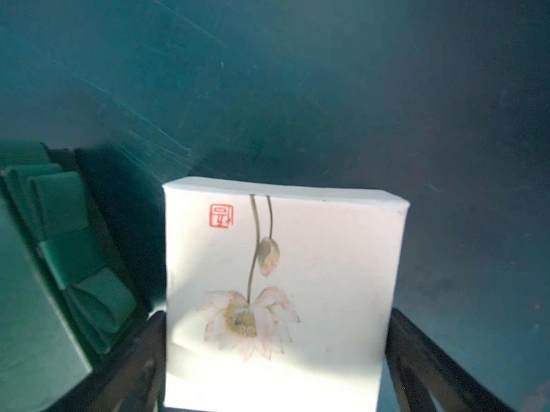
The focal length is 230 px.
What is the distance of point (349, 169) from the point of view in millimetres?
102

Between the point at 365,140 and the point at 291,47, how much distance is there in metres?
0.048

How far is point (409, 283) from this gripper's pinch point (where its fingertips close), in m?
0.064

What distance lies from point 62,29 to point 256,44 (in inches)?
3.16

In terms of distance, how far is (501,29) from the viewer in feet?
0.309

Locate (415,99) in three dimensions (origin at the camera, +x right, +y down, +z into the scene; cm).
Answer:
(5.9, -4.2, 9.8)

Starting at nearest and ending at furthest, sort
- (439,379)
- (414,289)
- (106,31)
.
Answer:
1. (439,379)
2. (106,31)
3. (414,289)

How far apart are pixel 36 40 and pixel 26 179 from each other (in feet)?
0.214

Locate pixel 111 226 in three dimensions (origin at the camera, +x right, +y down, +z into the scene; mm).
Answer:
(-75, 8, 105)

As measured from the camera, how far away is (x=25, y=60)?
9.2cm

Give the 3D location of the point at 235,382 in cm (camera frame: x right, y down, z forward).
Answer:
(-1.4, 5.9, 8.4)

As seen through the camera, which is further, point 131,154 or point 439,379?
point 131,154

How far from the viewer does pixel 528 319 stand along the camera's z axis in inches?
4.58

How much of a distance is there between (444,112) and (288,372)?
0.380ft

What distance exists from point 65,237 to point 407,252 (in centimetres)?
13.6

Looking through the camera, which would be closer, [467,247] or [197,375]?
[197,375]

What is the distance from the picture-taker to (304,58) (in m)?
0.095

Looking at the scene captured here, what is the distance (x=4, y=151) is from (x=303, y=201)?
0.094 meters

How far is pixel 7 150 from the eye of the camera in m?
0.069

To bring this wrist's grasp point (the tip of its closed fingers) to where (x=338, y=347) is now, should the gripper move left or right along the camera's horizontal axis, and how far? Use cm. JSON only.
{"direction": "right", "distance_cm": 1.9}

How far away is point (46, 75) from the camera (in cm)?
9.4

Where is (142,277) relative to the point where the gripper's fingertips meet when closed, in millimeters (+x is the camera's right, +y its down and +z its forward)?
(-66, -17, 13)

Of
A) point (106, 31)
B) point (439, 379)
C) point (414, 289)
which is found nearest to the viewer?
point (439, 379)

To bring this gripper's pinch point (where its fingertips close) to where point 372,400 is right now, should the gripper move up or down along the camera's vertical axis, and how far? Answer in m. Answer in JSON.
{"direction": "down", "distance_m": 0.017}

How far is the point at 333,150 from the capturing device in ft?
0.332

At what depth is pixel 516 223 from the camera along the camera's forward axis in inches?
4.25
